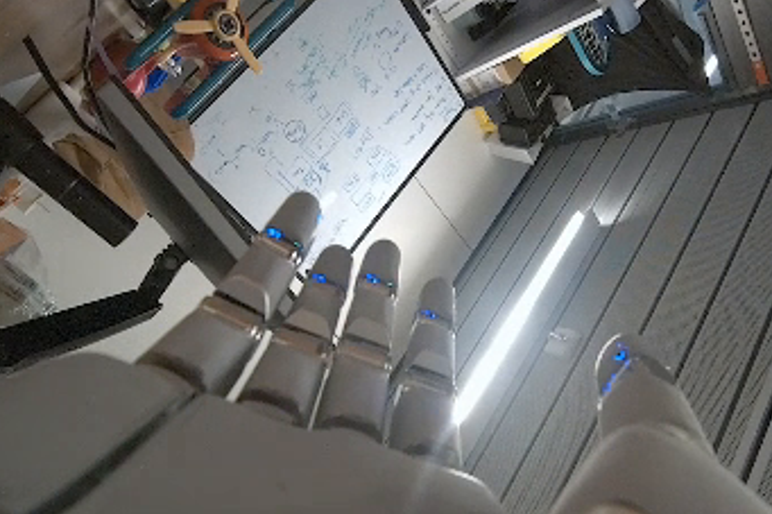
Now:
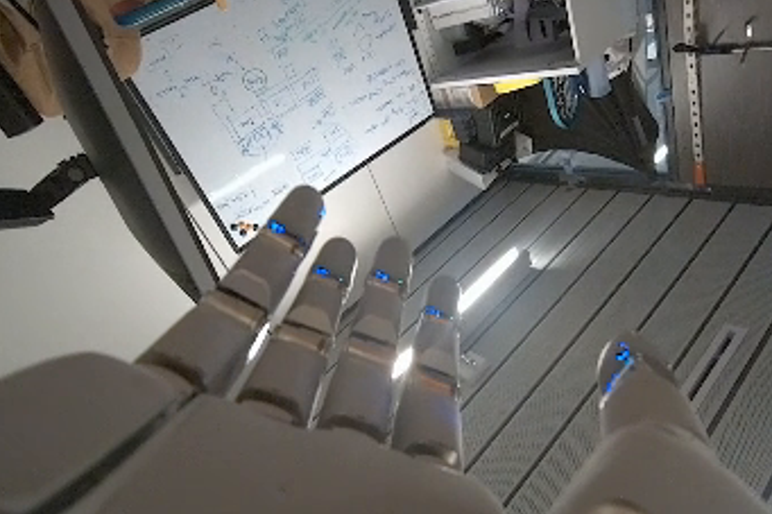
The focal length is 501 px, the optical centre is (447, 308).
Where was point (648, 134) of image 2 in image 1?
[692, 50]
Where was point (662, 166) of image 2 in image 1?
[715, 79]
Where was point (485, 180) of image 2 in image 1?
[531, 153]
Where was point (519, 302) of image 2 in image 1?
[596, 264]
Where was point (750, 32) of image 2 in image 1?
out of view
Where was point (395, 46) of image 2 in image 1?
[413, 53]
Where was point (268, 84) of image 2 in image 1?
[307, 131]
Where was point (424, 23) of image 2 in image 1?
[436, 21]
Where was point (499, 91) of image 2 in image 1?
[525, 61]
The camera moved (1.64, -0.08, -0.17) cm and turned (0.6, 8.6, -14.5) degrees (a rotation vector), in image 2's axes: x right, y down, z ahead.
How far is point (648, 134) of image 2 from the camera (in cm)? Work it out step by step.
Match in image 1: (692, 50)
Lens distortion: small, but non-square pixels can throw off triangulation
Depth by eye ≈ 238.8 cm
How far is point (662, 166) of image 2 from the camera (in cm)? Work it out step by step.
Match in image 1: (715, 79)
Lens distortion: small, but non-square pixels can throw off triangulation
Depth by eye ≈ 247.8 cm
